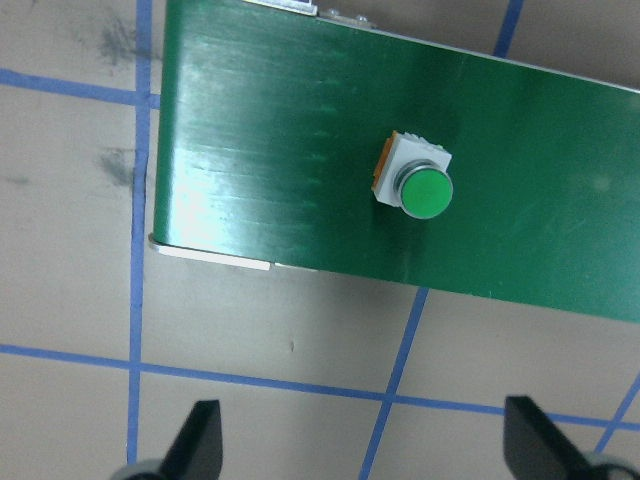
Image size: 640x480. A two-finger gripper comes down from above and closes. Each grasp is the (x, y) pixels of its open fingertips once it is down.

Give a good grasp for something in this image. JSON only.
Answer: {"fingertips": [[364, 157], [458, 186]]}

